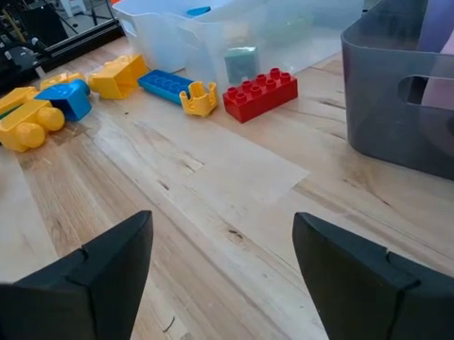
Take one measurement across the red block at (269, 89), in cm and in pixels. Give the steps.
Actual span ≈ 6.9 cm
Edges: (226, 110), (294, 78)
Apparent span = √((294 - 226)² + (110 - 78)²) = 75 px
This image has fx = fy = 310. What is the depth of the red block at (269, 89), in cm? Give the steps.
Depth = focal length × actual span / apparent span = 310 × 6.9 / 75 = 28.5 cm
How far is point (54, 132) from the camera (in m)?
0.370
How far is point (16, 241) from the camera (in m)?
0.245
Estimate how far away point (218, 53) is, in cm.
28.7
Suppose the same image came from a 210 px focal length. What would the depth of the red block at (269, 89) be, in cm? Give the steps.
Depth = focal length × actual span / apparent span = 210 × 6.9 / 75 = 19.3 cm
